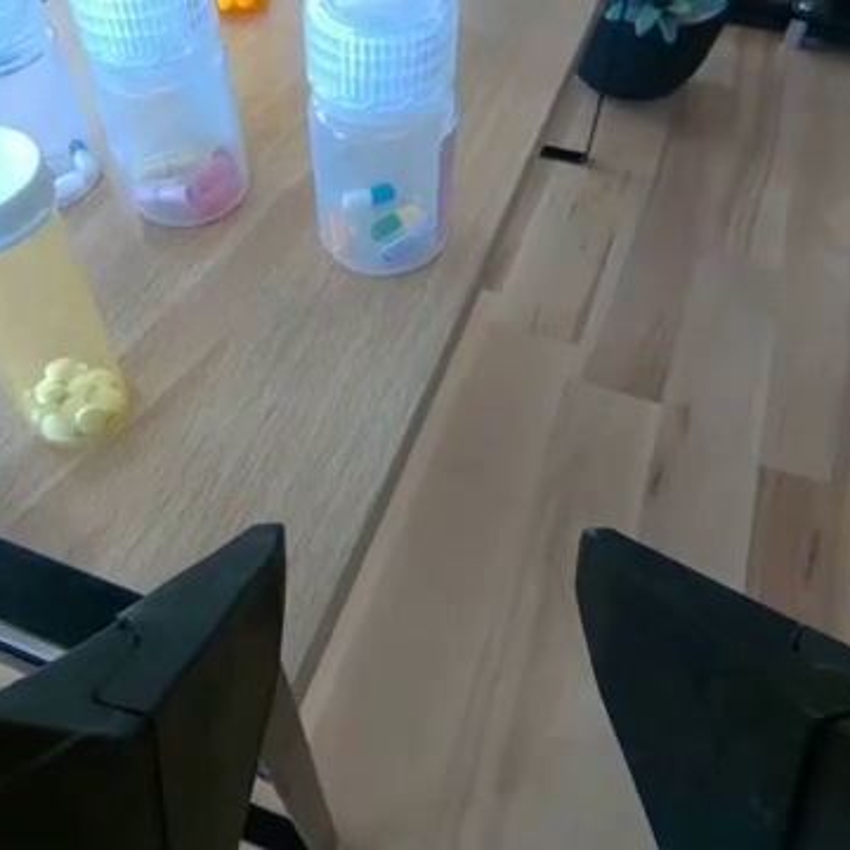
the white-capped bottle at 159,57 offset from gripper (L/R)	2.3 inches left.
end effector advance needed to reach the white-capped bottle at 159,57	3.5 inches.
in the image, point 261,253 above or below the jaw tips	Above.
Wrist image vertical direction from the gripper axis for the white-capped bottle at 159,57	Up.
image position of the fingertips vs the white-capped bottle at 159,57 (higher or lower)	Lower.
